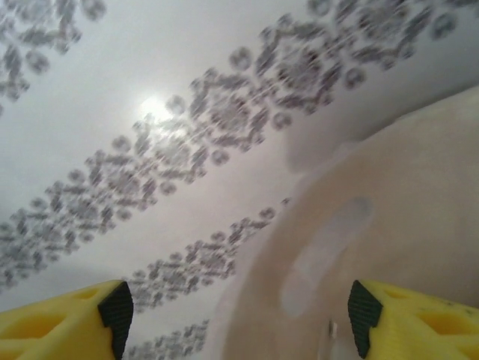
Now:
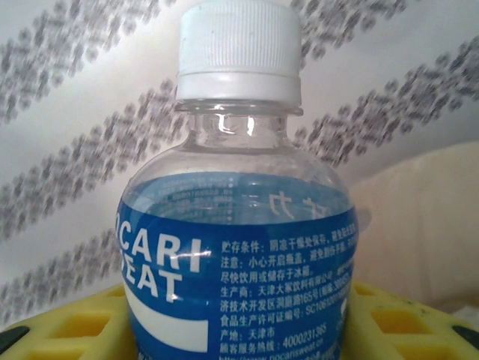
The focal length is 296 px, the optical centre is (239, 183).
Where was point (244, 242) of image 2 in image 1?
moved
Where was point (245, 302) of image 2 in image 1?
moved
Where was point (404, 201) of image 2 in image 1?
[435, 179]
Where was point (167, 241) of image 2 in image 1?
moved
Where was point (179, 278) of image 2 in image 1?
moved
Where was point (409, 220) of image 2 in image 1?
[441, 209]
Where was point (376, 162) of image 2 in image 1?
[382, 99]
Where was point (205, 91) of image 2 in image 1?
out of view
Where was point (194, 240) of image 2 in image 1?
moved
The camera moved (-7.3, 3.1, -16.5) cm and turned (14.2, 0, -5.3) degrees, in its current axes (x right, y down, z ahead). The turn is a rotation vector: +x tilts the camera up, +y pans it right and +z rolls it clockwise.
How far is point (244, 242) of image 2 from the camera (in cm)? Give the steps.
Match in image 1: it moved, so can't triangulate
Estimated depth ≈ 5.5 cm
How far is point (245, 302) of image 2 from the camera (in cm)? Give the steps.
Match in image 1: it moved, so can't triangulate
Estimated depth ≈ 5.3 cm
